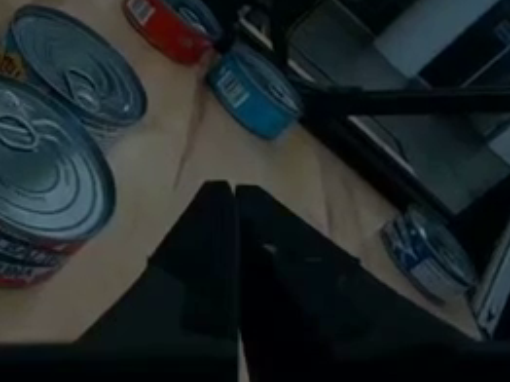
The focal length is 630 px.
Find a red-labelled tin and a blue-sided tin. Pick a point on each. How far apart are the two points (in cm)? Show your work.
Red-labelled tin: at (168, 12), depth ≈ 49.9 cm
Blue-sided tin: at (250, 86), depth ≈ 51.1 cm
Difference in the image plane ≈ 8.8 cm
Depth difference = 51.1 − 49.9 = 1.2 cm
Total distance = √(difference in the image plane² + depth difference²) = √(8.8² + 1.2²) = 8.9 cm
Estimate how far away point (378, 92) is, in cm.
61.7
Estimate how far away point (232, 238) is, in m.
0.081
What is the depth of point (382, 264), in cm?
51.2
